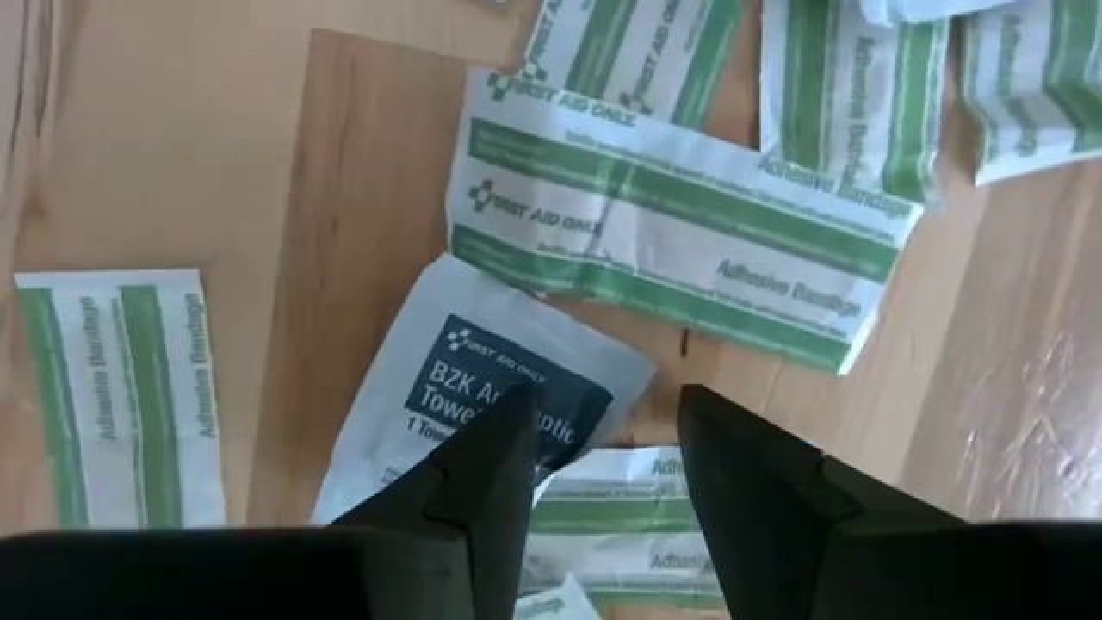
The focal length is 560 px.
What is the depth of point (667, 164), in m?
0.101
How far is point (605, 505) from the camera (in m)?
0.113
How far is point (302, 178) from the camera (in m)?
0.104
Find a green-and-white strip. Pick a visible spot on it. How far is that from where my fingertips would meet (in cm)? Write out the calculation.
Where the fingertips would meet: pixel (615, 404), depth ≈ 10.9 cm
Green-and-white strip: pixel (116, 321), depth ≈ 10.7 cm
Forward = object depth - fingertip depth = 10.7 - 10.9 = -0.2 cm
Right of the fingertips ≈ -9.7 cm
Down from the fingertips ≈ -1.6 cm
Straight-line distance = √(forward² + right² + down²) = √((-0.2)² + (-9.7)² + (-1.6)²) = 9.8 cm
